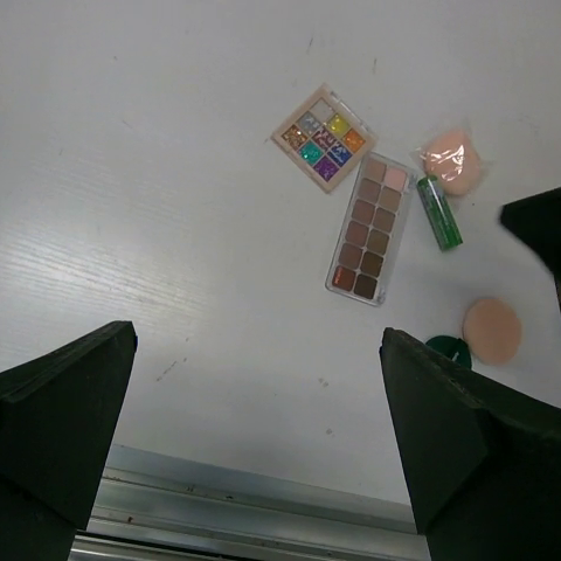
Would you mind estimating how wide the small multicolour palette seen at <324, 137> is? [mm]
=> 70 millimetres
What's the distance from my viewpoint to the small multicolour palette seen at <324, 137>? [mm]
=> 402 millimetres
